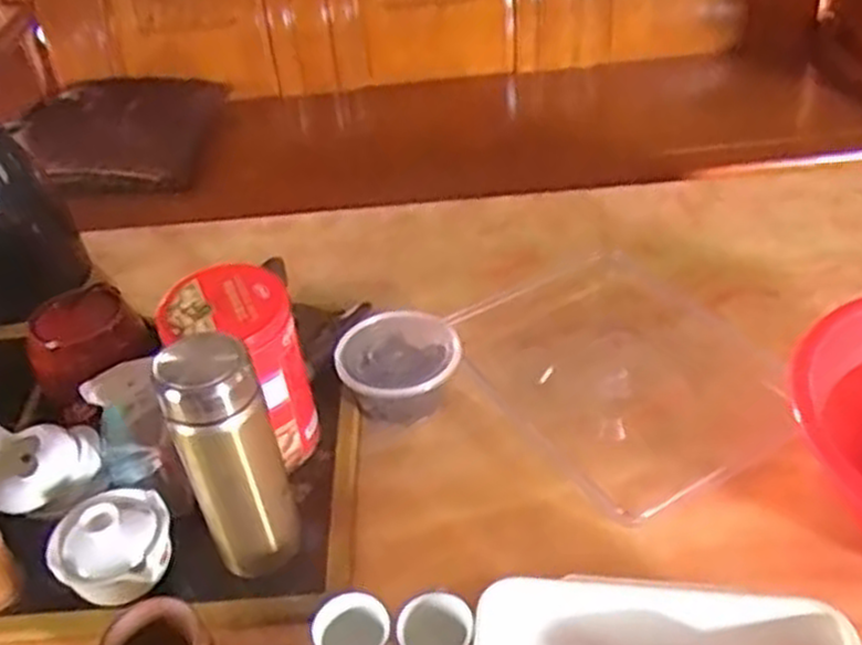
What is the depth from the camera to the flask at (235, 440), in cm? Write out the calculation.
Edge pixels: (189, 335), (270, 573)
True size across the view ≈ 18.3 cm
Size in the image = √((270 - 189)² + (573 - 335)²) = 251 px
Focal length ≈ 850 px
Depth = focal length · true size / size in the image = 850 · 18.3 / 251 = 62.0 cm
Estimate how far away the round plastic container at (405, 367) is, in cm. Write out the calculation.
Edge pixels: (333, 353), (462, 353)
True size across the view ≈ 11.9 cm
Size in the image = 462 - 333 = 129 px
Depth = focal length · true size / size in the image = 850 · 11.9 / 129 = 78.4 cm
